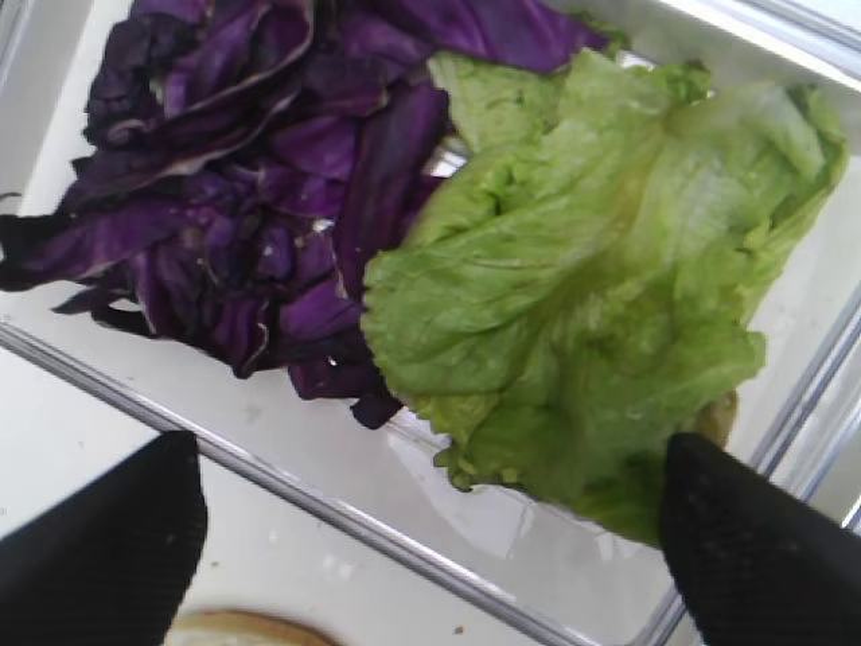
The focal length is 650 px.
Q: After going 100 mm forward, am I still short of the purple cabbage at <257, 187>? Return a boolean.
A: False
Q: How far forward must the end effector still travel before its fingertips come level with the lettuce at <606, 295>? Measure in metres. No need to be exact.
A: 0.05 m.
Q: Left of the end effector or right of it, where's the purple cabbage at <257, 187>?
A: Left.
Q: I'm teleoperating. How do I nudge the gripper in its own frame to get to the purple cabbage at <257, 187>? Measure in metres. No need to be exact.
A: 0.05 m to the left, 0.04 m up, 0.07 m forward.
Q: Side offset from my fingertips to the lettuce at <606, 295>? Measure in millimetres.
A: 43 mm to the right.
